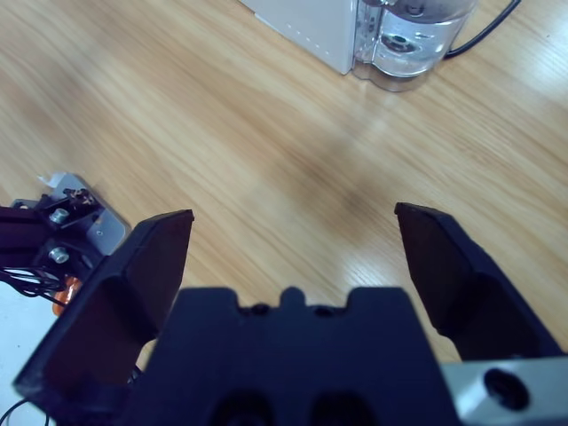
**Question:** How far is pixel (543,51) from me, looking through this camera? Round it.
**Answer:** 24 cm.

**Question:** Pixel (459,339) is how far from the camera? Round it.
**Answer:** 8 cm.

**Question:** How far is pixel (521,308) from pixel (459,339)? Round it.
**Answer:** 3 cm.

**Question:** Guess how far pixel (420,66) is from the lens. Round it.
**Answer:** 22 cm.

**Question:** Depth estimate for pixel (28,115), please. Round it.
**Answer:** 33 cm.

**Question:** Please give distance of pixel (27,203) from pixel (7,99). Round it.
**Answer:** 19 cm.

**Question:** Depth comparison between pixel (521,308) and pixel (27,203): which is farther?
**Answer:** Pixel (27,203).

